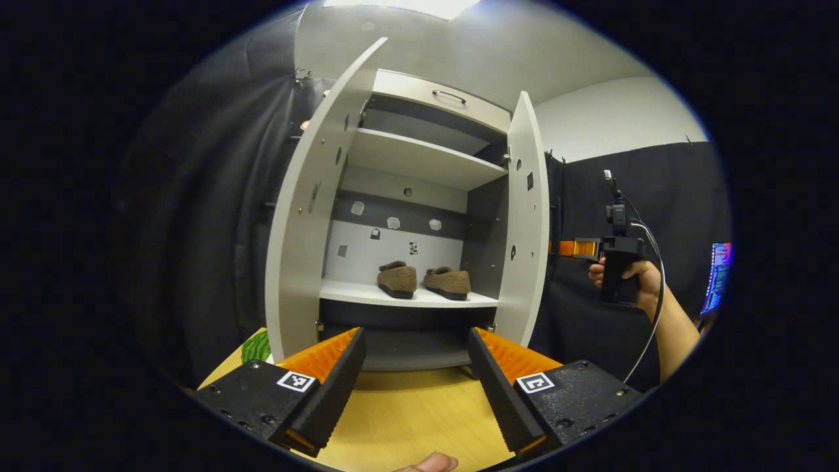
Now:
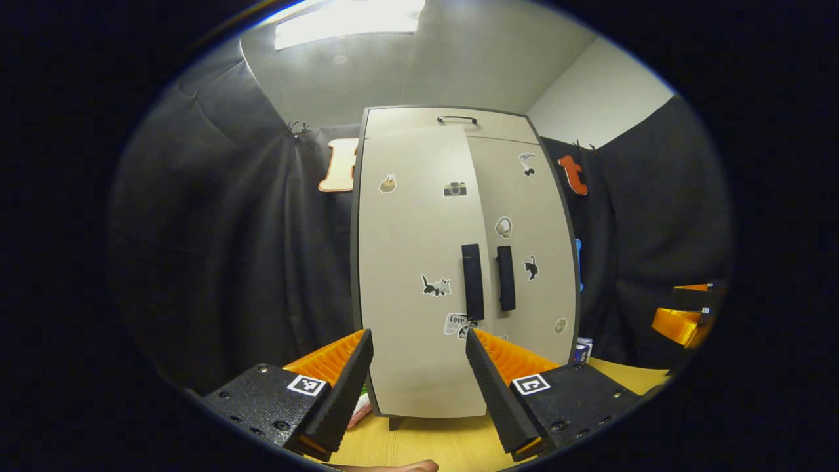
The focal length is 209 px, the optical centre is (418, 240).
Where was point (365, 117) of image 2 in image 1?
[373, 76]
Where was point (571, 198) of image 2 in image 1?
hidden
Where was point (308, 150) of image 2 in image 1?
[302, 95]
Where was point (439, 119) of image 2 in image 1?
[434, 92]
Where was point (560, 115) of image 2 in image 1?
[546, 126]
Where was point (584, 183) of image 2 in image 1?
hidden
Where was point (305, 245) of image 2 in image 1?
[268, 178]
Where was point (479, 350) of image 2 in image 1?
on the gripper
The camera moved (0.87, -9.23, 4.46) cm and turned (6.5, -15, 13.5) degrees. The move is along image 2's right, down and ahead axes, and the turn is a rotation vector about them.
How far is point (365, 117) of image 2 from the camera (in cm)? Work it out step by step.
Match in image 1: (373, 76)
Lens distortion: too large to triangulate
Depth by eye ≈ 50.0 cm
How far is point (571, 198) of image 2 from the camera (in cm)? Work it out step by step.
Match in image 1: hidden, so can't triangulate
Depth by eye ≈ 83.8 cm
